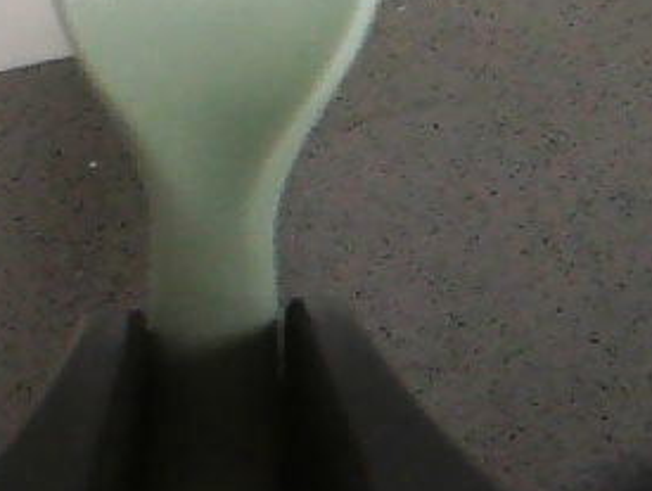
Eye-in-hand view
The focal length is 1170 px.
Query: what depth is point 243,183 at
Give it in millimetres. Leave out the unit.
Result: 108
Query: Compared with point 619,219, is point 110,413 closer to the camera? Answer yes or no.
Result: yes
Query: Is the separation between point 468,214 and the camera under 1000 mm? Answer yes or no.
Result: yes
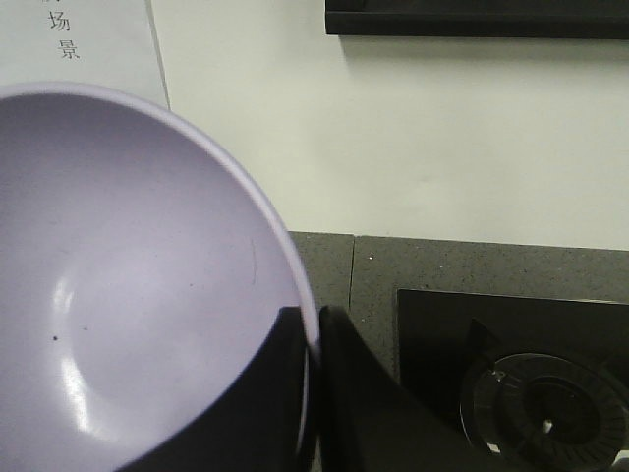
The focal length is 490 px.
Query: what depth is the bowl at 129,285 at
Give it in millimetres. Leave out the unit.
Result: 165
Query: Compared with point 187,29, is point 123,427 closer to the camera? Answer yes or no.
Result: yes
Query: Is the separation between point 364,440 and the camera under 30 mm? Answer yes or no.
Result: no
